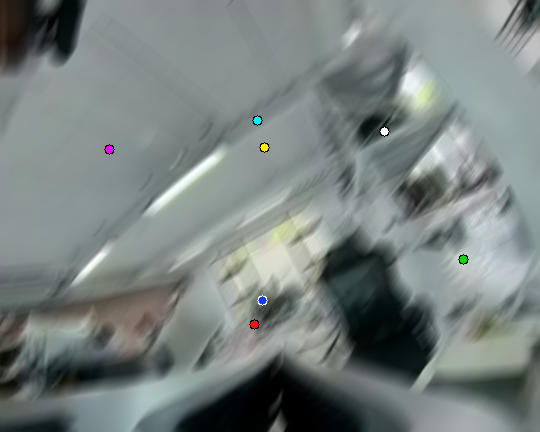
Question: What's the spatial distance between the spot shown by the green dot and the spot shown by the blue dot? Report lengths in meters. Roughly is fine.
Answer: 3.6 m

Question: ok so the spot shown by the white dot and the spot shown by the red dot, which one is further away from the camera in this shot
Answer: the spot shown by the red dot

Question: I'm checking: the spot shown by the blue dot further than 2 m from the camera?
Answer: yes

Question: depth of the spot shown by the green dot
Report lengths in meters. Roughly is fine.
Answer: 1.4 m

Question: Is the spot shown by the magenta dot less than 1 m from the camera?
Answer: no

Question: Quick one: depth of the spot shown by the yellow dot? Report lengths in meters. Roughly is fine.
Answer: 3.5 m

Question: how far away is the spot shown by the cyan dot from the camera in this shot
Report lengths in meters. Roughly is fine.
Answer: 2.7 m

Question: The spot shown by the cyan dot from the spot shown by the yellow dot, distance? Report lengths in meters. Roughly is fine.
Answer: 0.8 m

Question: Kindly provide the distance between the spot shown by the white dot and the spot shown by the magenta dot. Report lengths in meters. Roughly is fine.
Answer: 2.5 m

